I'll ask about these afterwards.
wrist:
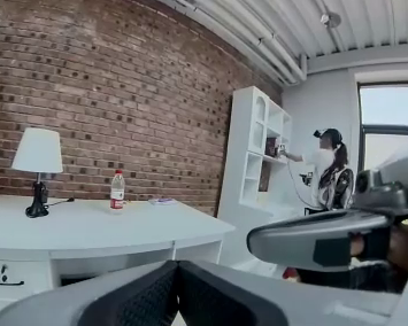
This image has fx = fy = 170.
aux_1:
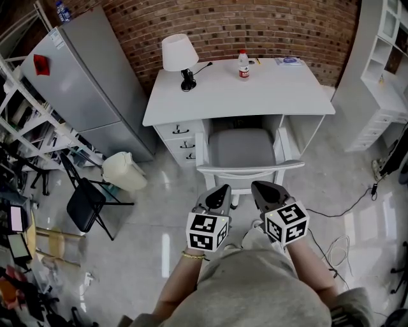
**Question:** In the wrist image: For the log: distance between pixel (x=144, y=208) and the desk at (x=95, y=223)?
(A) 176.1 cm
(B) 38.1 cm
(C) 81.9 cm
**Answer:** (B) 38.1 cm

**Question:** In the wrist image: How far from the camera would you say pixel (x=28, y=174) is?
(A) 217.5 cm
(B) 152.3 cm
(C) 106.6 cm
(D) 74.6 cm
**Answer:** (D) 74.6 cm

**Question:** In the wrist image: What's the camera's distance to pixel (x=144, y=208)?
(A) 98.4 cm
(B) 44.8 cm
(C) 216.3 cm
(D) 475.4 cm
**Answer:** (A) 98.4 cm

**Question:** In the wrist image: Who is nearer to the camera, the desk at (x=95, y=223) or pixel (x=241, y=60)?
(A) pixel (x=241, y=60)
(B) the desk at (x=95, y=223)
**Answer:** (B) the desk at (x=95, y=223)

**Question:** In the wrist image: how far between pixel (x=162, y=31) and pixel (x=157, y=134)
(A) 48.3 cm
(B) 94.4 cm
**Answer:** (B) 94.4 cm

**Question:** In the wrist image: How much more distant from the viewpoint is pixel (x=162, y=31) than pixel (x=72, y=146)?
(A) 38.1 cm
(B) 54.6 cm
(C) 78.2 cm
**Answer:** (A) 38.1 cm

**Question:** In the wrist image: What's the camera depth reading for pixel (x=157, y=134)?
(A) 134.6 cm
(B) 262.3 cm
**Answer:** (A) 134.6 cm

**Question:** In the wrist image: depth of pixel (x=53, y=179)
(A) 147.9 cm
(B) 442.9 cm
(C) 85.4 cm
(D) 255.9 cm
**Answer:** (C) 85.4 cm

